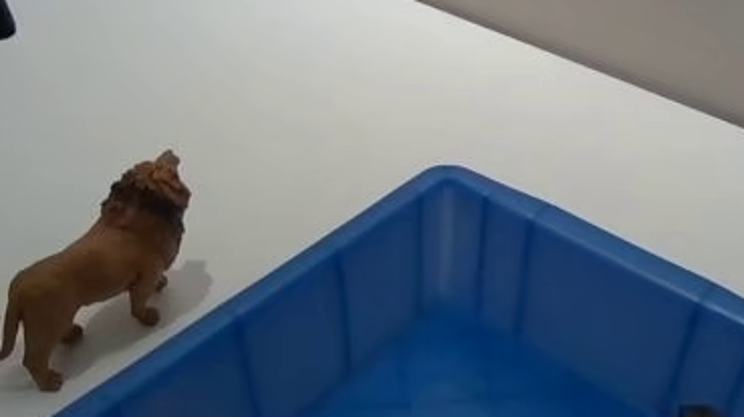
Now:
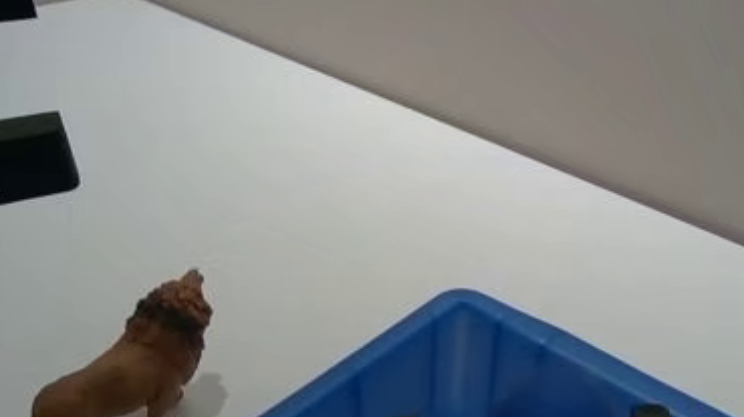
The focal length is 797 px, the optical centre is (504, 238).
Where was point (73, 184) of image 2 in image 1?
[8, 30]
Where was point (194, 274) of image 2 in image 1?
[169, 155]
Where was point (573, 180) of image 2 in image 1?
[567, 62]
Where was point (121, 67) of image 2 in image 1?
out of view
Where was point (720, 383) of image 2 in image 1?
[716, 263]
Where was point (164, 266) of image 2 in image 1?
[144, 155]
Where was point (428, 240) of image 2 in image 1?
[416, 125]
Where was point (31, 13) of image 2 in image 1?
out of view
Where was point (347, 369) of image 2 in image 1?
[329, 246]
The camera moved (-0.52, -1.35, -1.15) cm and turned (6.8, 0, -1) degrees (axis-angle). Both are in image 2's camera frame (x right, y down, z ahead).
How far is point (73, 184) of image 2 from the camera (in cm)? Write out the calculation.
In image 1: (8, 30)
Lens distortion: small
With the camera's turn undone = (8, 30) rotated by (-6.8, 0, 1) degrees = (23, 120)
Disparity in y = 120 - 184 = -64 px
Pixels from centre = 120 - 238 = -118 px
Depth = (focal length * move down - pixels from centre * move ahead) / disparity = (797 * (-1.35) - (-118) * (-1.15)) / (-64) = (-1075.95 - 135.7) / (-64) = -1211.65 / (-64) = 18.9 cm
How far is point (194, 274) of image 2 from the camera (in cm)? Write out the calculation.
In image 1: (169, 155)
Lens distortion: small
With the camera's turn undone = (169, 155) rotated by (-6.8, 0, 1) degrees = (172, 244)
Disparity in y = 244 - 274 = -30 px
Pixels from centre = 244 - 238 = 6 px
Depth = (focal length * move down - pixels from centre * move ahead) / disparity = (797 * (-1.35) - 6 * (-1.15)) / (-30) = (-1075.95 - (-6.9)) / (-30) = -1069.05 / (-30) = 35.6 cm
